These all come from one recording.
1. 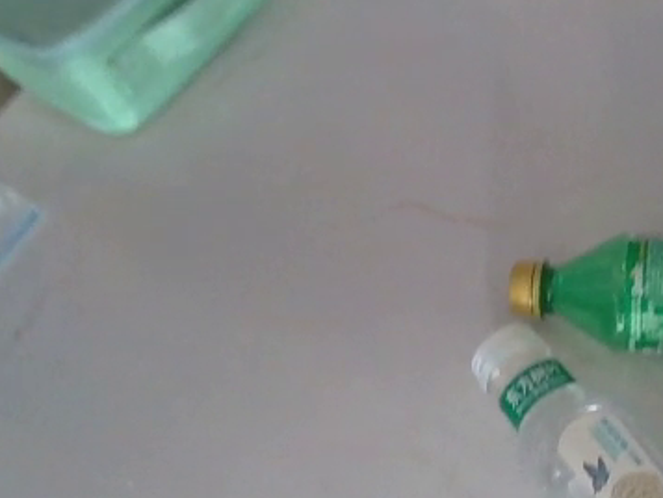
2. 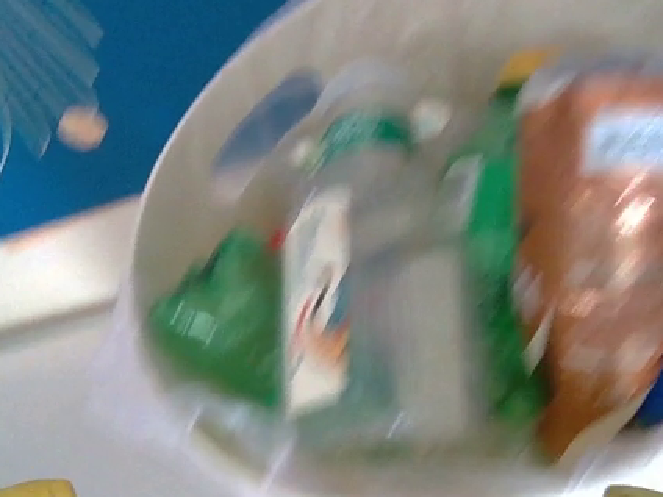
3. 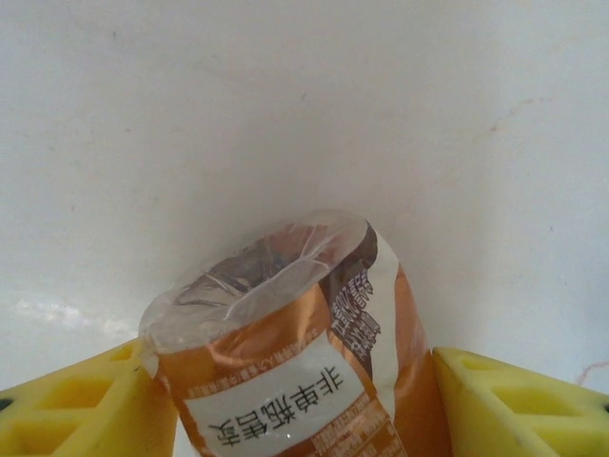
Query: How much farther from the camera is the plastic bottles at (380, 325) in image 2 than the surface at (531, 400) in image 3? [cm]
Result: 12.5 cm
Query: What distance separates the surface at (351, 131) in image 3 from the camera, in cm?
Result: approx. 10.6 cm
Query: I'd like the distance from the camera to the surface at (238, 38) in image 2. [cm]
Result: approx. 43.1 cm
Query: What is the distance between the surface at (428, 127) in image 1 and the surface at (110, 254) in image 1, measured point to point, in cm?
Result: approx. 24.9 cm
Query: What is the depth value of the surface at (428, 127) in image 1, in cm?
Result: approx. 51.4 cm
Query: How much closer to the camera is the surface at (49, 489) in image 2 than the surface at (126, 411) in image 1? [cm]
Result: 39.7 cm
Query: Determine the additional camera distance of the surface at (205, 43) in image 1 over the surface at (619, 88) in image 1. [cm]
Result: approx. 13.6 cm
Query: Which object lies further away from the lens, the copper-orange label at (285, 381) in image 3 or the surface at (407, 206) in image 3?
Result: the surface at (407, 206) in image 3
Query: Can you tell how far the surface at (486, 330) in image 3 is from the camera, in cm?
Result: approx. 12.2 cm
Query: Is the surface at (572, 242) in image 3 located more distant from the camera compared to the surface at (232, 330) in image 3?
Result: yep
